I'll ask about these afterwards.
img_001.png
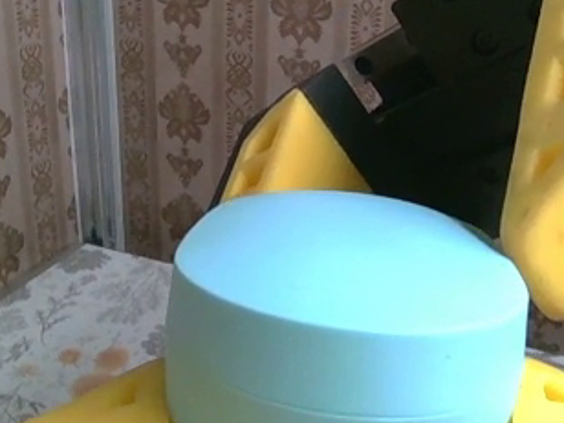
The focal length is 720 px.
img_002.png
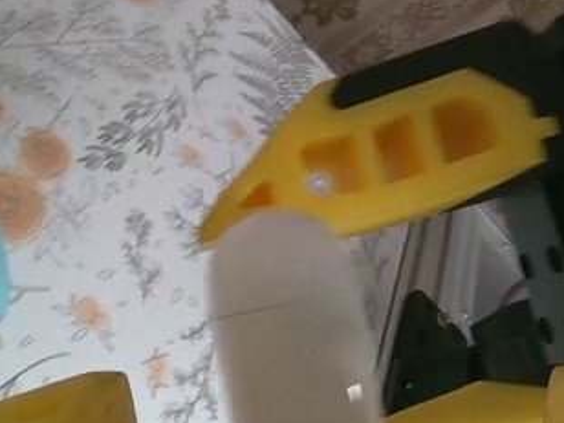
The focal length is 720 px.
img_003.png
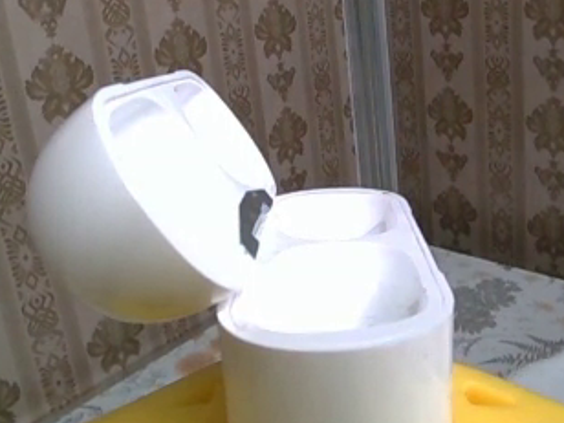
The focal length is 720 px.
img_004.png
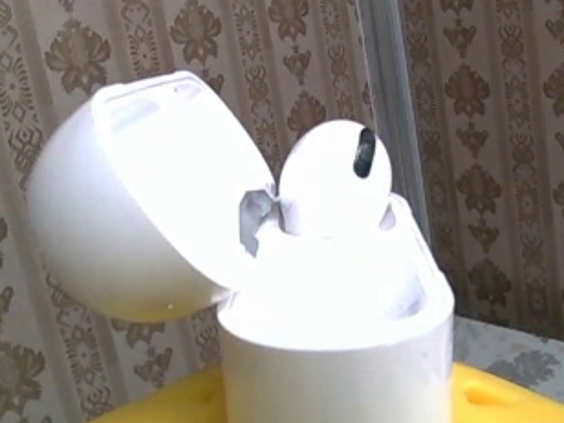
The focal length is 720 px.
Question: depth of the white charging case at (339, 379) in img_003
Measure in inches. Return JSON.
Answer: {"answer_in": 2.3}

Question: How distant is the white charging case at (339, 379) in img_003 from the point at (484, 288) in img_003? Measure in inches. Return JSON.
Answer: {"answer_in": 30.8}

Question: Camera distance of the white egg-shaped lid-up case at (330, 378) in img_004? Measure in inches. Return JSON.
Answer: {"answer_in": 2.3}

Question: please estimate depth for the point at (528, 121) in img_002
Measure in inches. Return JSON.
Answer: {"answer_in": 4.8}

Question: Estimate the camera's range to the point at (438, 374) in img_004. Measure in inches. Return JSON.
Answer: {"answer_in": 2.5}

